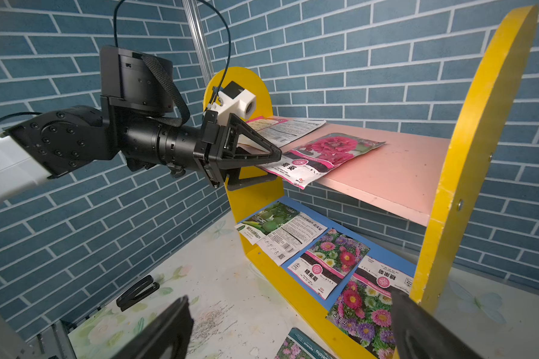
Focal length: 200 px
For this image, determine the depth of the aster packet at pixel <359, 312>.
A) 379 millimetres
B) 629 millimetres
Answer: A)
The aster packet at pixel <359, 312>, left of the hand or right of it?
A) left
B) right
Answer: B)
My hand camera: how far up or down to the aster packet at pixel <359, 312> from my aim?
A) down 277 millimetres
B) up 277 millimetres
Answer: A)
